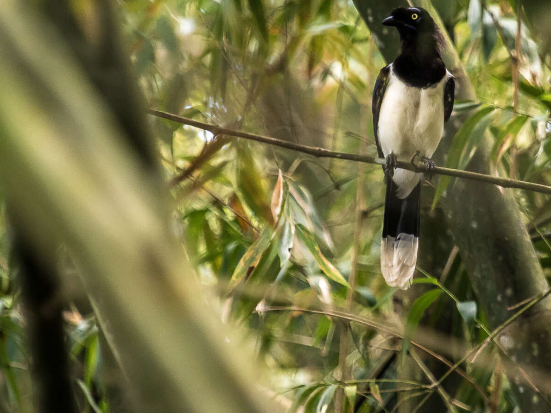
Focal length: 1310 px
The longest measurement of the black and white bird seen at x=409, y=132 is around 1.3 ft.
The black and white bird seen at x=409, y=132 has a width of 0.3 ft.
